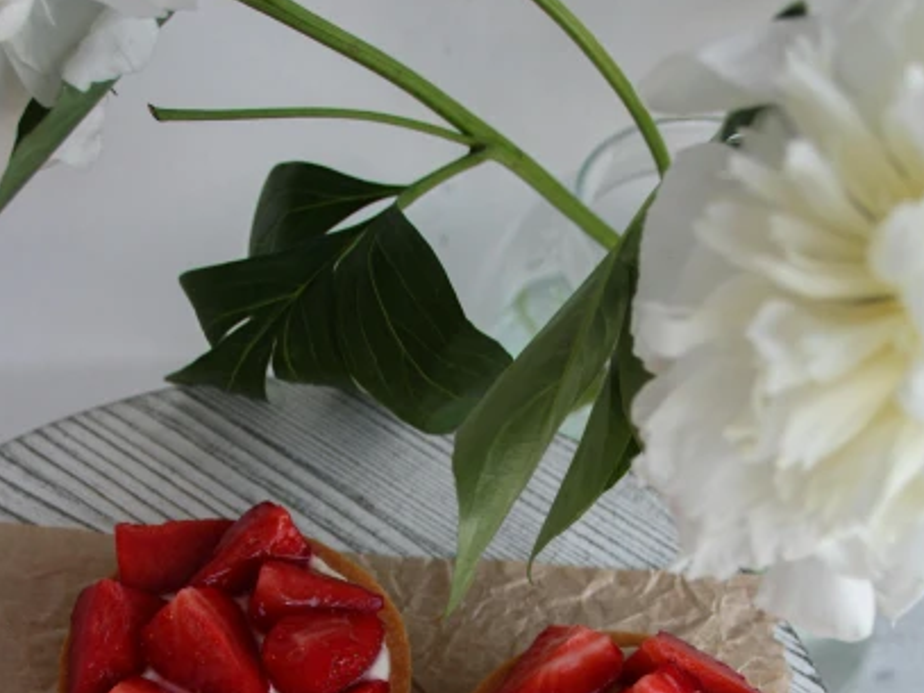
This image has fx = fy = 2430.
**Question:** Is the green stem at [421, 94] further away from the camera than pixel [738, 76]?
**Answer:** yes

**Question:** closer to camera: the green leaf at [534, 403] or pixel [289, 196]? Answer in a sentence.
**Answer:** The green leaf at [534, 403] and pixel [289, 196] differ in depth, and the closer of them is the green leaf at [534, 403].

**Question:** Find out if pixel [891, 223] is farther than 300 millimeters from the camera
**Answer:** yes

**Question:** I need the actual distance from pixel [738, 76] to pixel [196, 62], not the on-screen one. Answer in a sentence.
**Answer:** The actual distance between pixel [738, 76] and pixel [196, 62] is close to 303 millimeters.

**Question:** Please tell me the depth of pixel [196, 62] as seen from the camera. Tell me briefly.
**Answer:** Looking through the camera, pixel [196, 62] is about 646 millimeters away.

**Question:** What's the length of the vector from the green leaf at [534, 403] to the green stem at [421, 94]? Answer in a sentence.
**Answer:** The actual distance between the green leaf at [534, 403] and the green stem at [421, 94] is close to 95 millimeters.

